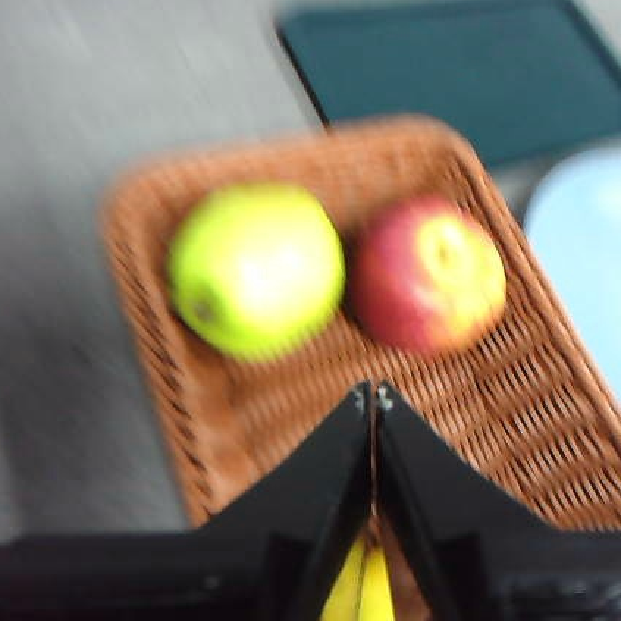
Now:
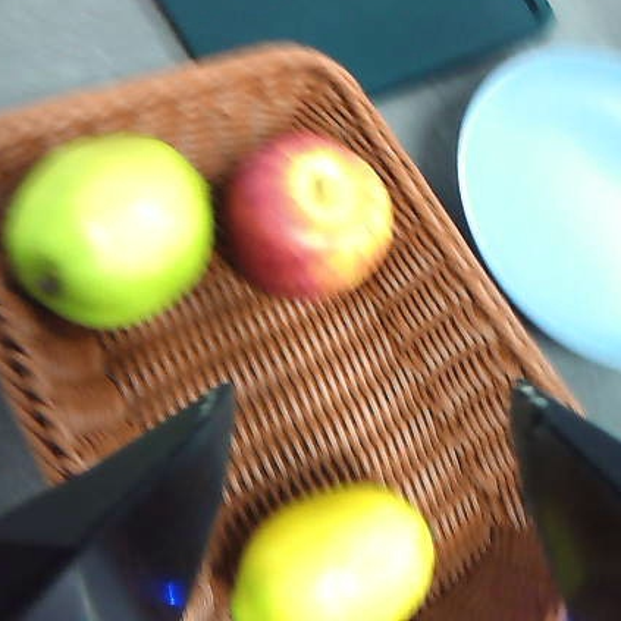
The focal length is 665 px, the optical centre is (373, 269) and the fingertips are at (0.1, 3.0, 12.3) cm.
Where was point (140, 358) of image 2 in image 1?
[259, 393]
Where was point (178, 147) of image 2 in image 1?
[318, 202]
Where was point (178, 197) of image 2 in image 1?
[318, 246]
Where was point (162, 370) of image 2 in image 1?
[277, 405]
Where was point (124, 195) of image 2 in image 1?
[276, 240]
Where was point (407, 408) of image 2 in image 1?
[495, 471]
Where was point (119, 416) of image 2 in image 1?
[241, 443]
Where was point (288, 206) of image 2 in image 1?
[416, 265]
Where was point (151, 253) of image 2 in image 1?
[294, 294]
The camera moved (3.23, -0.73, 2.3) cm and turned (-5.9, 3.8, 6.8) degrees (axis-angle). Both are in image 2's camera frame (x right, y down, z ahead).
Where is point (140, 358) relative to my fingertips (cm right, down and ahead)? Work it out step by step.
In image 1: (259, 393)
Lens distortion: small
With the camera's turn undone = (259, 393) rotated by (5.9, -3.8, -6.8) degrees = (227, 340)
Disparity in x = 227 - 140 = 87 px
Pixels from centre = 227 - 373 = -146 px
Depth = (focal length × move right - pixels from centre × move ahead) / disparity = (665 × 3.23 - (-146) × 2.3) / 87 = (2147.95 - (-335.8)) / 87 = 2483.75 / 87 = 28.5 cm
Right of the camera = (x - centre x) × depth / focal length = (140 - 373) × 28.5 / 665 = -10.0 cm
Down from the camera = (y - centre y) × depth / focal length = (358 - 269) × 28.5 / 665 = 3.8 cm
From the fingertips = (right, down, depth) - fingertips = (-10.0, 3.8, 28.5) - (0.1, 3.0, 12.3) = (-10.1, 0.8, 16.2) cm
Between the fingers? no
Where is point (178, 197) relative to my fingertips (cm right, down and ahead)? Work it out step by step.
In image 1: (318, 246)
Lens distortion: small
With the camera's turn undone = (318, 246) rotated by (5.9, -3.8, -6.8) degrees = (266, 186)
Disparity in x = 266 - 178 = 88 px
Pixels from centre = 266 - 373 = -107 px
Depth = (focal length × move right - pixels from centre × move ahead) / disparity = (665 × 3.23 - (-107) × 2.3) / 88 = (2147.95 - (-246.1)) / 88 = 2394.05 / 88 = 27.2 cm
Right of the camera = (x - centre x) × depth / focal length = (178 - 373) × 27.2 / 665 = -8.0 cm
Down from the camera = (y - centre y) × depth / focal length = (197 - 269) × 27.2 / 665 = -2.9 cm
From the fingertips = (right, down, depth) - fingertips = (-8.0, -2.9, 27.2) - (0.1, 3.0, 12.3) = (-8.1, -5.9, 14.9) cm
Between the fingers? no
